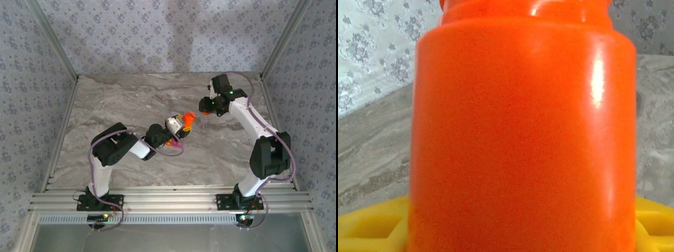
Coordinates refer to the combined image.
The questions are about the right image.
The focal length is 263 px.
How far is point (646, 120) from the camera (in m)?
0.308
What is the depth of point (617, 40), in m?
0.053
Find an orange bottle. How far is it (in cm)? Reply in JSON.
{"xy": [522, 130], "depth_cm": 4.7}
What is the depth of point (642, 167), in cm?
24.5
